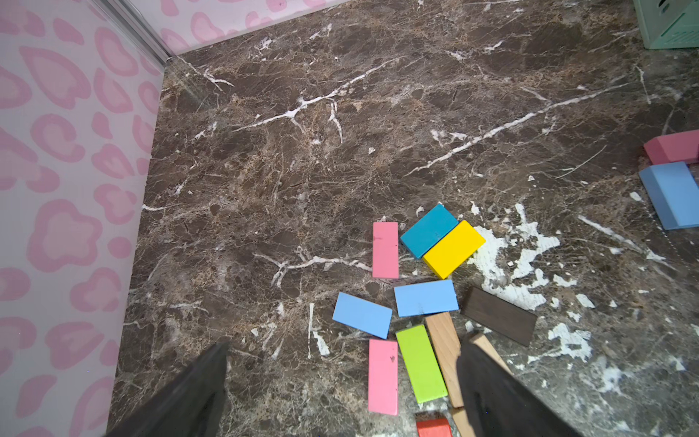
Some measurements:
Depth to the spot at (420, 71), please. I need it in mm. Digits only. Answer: 356
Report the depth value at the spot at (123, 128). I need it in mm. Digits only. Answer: 430
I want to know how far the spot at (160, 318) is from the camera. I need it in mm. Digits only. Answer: 325
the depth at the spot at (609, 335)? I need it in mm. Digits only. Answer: 227
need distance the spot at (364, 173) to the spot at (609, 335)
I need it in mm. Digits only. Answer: 289
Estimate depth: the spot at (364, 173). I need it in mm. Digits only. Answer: 327
